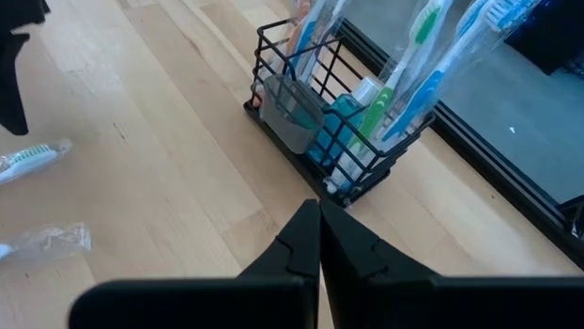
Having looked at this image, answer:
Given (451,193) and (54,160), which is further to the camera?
(451,193)

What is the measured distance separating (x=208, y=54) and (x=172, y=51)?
0.140 feet

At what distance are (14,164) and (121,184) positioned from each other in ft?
0.266

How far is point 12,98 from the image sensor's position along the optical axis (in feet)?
0.773

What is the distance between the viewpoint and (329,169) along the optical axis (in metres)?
0.278

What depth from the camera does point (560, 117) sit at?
6.288 feet

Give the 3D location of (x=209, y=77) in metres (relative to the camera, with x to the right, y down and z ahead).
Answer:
(-0.095, -0.101, 0.352)

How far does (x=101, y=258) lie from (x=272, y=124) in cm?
16.8

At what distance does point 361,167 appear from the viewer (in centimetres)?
23.5

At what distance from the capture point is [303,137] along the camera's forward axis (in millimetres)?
243

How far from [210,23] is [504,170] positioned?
40.8 centimetres

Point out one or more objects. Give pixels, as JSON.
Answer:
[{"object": "black wire caddy", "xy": [331, 135]}]

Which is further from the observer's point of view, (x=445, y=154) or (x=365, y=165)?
(x=445, y=154)

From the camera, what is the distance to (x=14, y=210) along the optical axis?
237 millimetres

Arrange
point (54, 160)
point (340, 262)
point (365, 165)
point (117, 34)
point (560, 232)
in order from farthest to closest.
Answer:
point (117, 34), point (560, 232), point (54, 160), point (365, 165), point (340, 262)

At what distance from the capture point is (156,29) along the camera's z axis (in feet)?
1.233

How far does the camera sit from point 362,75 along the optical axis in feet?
1.351

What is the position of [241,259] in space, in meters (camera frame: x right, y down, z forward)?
(-0.042, 0.079, 0.253)
